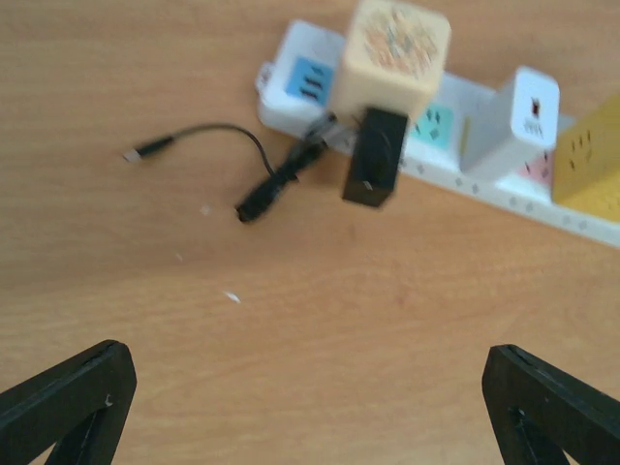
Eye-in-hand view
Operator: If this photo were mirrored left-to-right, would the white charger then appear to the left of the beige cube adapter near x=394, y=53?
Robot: Yes
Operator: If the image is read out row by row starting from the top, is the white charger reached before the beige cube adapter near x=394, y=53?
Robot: No
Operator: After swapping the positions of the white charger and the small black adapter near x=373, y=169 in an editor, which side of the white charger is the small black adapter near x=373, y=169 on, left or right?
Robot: Right
